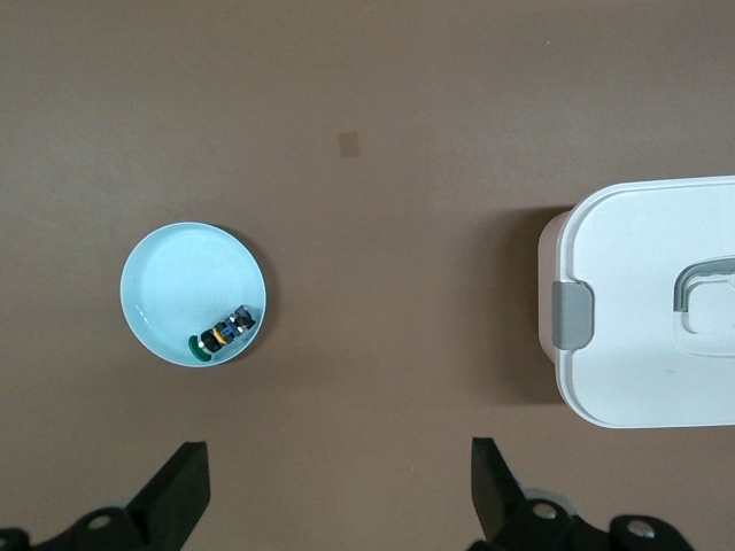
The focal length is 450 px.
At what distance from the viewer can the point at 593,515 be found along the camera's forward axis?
0.603m

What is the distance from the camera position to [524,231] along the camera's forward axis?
0.556 meters

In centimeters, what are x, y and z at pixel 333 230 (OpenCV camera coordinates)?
(-4.7, -6.3, 56.1)

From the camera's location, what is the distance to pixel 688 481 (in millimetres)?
594

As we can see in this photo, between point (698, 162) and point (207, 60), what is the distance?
0.614m

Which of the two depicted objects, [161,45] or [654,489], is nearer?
[161,45]

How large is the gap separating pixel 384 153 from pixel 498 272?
0.681 ft

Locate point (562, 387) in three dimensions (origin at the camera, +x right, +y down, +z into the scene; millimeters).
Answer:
(183, 103, 426)

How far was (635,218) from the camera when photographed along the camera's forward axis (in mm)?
400

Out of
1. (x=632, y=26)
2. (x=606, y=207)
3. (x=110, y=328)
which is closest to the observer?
(x=606, y=207)

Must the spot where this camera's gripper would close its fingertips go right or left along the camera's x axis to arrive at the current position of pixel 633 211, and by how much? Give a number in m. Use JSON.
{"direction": "right", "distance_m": 0.247}

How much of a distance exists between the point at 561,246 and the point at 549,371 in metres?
0.234

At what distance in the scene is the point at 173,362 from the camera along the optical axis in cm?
56.3

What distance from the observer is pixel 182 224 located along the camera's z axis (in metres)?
0.543

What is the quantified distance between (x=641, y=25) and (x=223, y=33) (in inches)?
19.61

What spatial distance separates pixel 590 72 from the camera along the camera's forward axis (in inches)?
20.87

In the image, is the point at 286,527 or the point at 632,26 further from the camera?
the point at 286,527

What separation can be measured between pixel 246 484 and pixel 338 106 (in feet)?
1.687

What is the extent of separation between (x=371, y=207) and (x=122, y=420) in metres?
0.441

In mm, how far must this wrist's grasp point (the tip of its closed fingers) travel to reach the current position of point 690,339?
397

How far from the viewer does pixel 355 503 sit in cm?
60.8

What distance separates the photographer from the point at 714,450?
0.588 metres

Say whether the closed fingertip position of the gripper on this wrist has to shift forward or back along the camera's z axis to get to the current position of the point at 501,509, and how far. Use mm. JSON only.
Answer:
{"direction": "back", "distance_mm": 51}

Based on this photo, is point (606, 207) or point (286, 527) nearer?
point (606, 207)

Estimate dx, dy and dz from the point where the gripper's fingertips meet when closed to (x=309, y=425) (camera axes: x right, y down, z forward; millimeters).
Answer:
(-72, 131, 429)

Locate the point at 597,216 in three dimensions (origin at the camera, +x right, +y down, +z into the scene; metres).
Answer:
(0.205, -0.058, 0.401)

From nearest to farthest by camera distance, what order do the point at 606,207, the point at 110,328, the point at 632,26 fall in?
the point at 606,207 < the point at 632,26 < the point at 110,328
